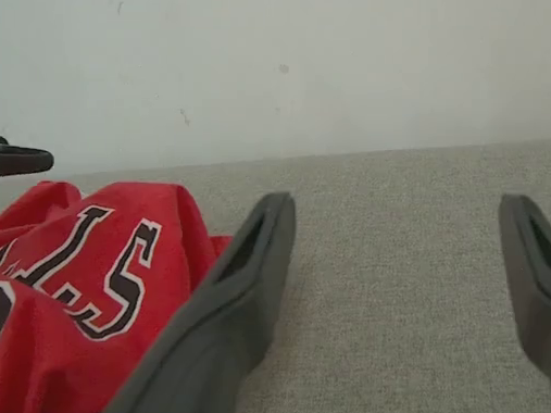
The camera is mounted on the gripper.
> What's the depth to the spot at pixel x=243, y=247 (cm)?
About 9.8 cm from the camera.
> How do the spot at pixel x=104, y=365 and the spot at pixel x=171, y=96 compare, which is closer to the camera?
the spot at pixel x=104, y=365
> How far is the spot at pixel x=363, y=140 from me, looking through this camera (cm)?
Roughly 59.9 cm.
> At what distance from the camera does the spot at pixel x=267, y=234 appear (cm)?
About 9.8 cm.
> What's the z-distance of the spot at pixel x=143, y=126 from the camera (cm)?
I'd say 65.8 cm.
> Judge whether the spot at pixel x=391, y=391 lies more than 40 cm away from the camera. (yes/no)
No
> Distance between the spot at pixel x=391, y=391 and the spot at pixel x=143, y=126 please
Use cm.
Roughly 48.8 cm in a straight line.
